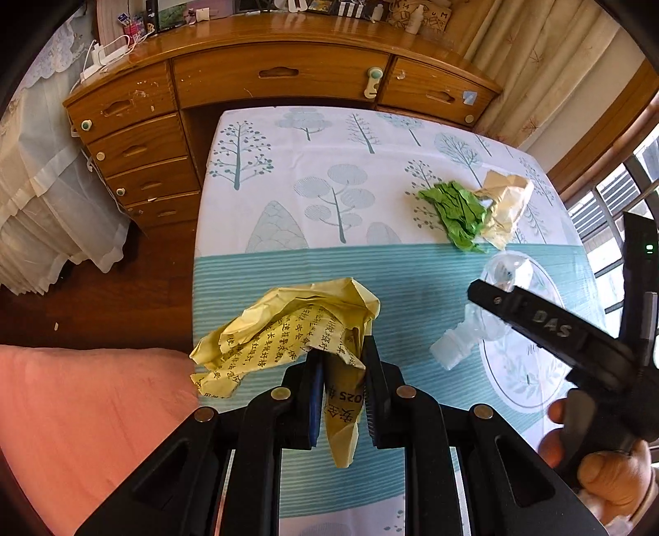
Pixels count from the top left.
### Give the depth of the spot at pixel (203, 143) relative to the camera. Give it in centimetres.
56.2 cm

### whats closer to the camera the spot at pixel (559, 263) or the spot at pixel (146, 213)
The spot at pixel (559, 263)

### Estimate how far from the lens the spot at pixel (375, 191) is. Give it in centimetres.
25.6 cm

